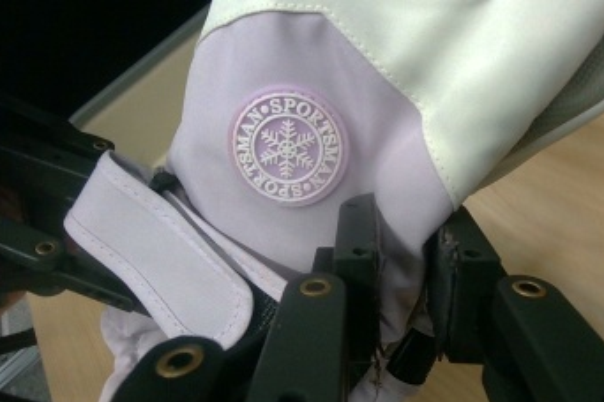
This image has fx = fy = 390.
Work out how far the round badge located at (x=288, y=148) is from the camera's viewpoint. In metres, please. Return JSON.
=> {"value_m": 0.092}
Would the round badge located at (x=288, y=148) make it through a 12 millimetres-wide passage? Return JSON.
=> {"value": false}
